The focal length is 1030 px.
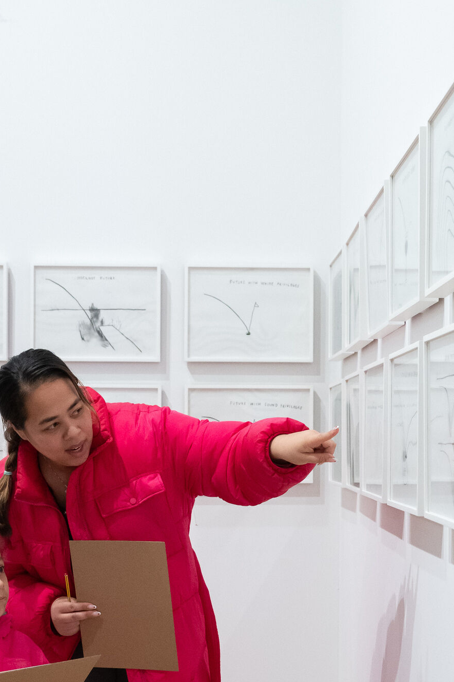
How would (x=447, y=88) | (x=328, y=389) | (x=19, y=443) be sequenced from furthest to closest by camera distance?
(x=328, y=389) > (x=19, y=443) > (x=447, y=88)

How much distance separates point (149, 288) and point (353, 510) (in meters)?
0.93

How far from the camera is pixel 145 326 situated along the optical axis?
123 inches

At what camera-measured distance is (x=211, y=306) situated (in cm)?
312

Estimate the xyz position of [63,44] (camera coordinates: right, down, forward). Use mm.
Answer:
(-483, -885, 3237)

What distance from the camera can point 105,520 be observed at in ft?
7.08

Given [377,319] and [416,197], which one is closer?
[416,197]

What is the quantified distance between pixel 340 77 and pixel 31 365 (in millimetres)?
1609

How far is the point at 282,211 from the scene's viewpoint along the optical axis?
316cm

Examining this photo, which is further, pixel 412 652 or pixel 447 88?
pixel 412 652

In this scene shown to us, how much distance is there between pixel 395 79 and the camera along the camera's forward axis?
212cm

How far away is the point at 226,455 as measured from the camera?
6.87 feet

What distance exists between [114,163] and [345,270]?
34.8 inches

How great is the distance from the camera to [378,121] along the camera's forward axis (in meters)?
2.37

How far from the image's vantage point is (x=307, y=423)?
122 inches

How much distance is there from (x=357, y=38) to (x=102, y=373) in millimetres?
1209

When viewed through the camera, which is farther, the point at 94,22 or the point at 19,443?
the point at 94,22

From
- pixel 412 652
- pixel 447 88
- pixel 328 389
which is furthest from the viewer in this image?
pixel 328 389

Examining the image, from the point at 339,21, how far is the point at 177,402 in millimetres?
1263

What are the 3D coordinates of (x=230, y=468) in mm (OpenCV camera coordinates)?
(8, 259, 2080)

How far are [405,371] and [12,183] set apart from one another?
72.5 inches

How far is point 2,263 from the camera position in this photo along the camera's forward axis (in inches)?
124

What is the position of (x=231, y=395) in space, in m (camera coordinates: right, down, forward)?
(0.02, 0.16, 3.10)
